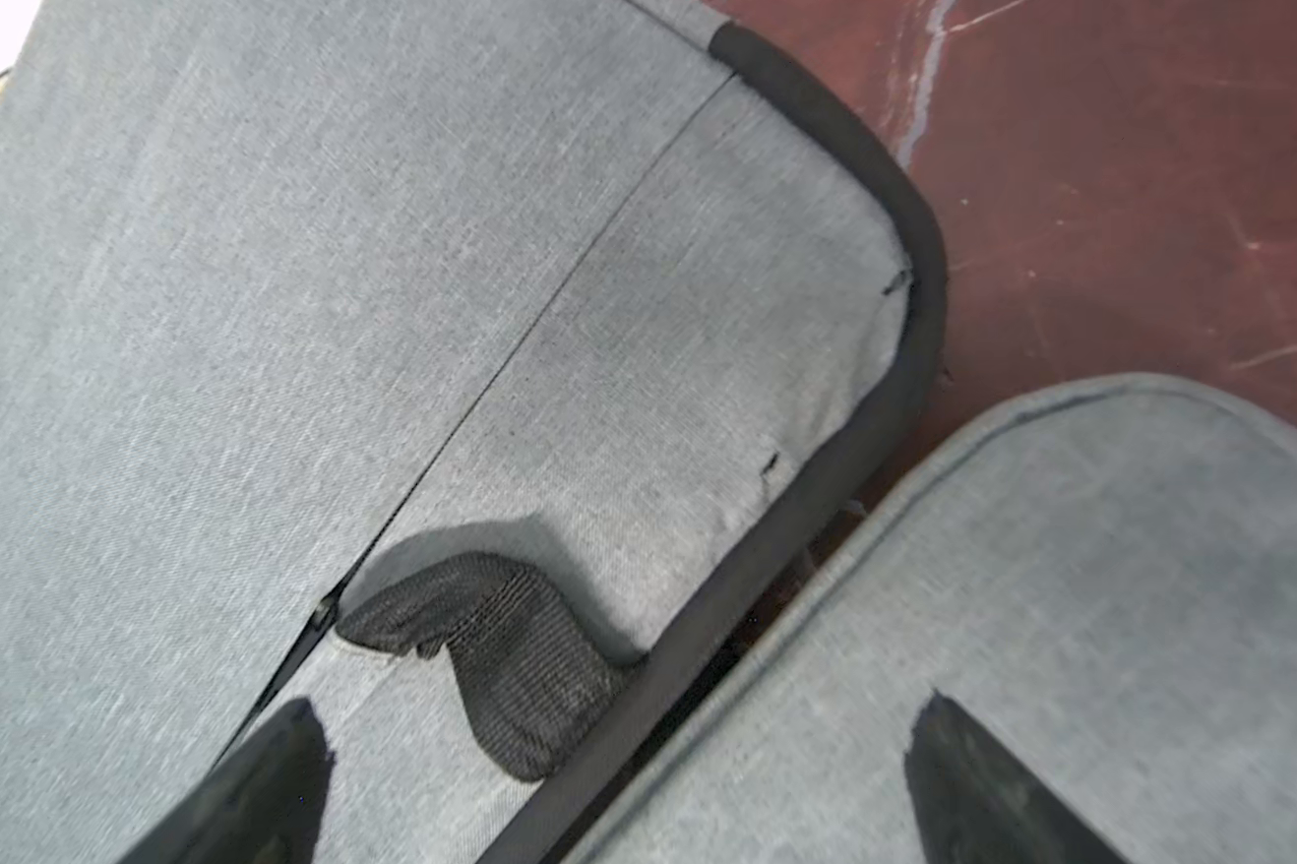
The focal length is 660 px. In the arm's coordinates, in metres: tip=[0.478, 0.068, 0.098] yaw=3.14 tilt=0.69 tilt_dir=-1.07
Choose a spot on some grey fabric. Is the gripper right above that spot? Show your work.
Grey fabric: at (1269, 680)
Spot straight below the gripper: (705, 641)
Error right in the picture: about 0.092 m
Error up in the picture: about 0.005 m (measured in the arm's xy plane; from this camera angle, the point appears below the landing spot)
Picture right, in the arm's axes = (cos(yaw), sin(yaw)) = (cos(3.14), sin(3.14)) = (-1.000, 0.002)
Picture up, in the arm's axes = (-sin(yaw), cos(yaw)) = (-0.002, -1.000)
Move = error right * picture right + error up * picture up = 0.092 * (-1.000, 0.002) + 0.005 * (-0.002, -1.000) = (-0.092, -0.005) m
Goal = tip + move = (0.478, 0.068) + (-0.092, -0.005) = (0.386, 0.063) m
Length of the move = sqrt((-0.092)^2 + (-0.005)^2) = 0.092 m
Lined up (within 0.02 m)? 0.092 >= 0.02, so no
